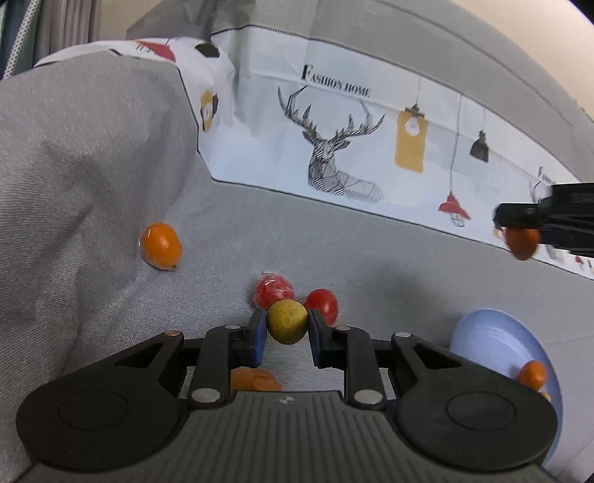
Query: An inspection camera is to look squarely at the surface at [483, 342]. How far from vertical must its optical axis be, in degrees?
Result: 10°.
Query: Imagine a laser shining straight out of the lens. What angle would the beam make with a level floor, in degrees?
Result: 40°.
